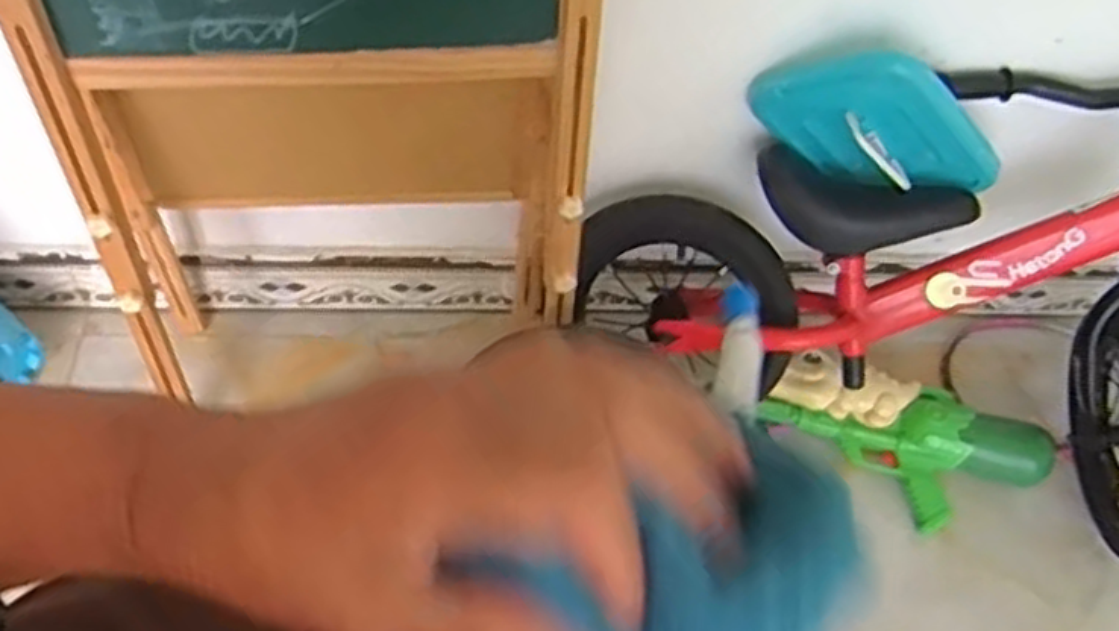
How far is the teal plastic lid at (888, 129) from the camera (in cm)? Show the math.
Edge pixels: (750, 111), (974, 122)
True span ≈ 22.5 cm
Span in pixels = √((974 - 750)² + (122 - 111)²) = 224 px
Focal length ≈ 1010 px
Depth = focal length × true span / span in pixels = 1010 × 22.5 / 224 = 101.5 cm
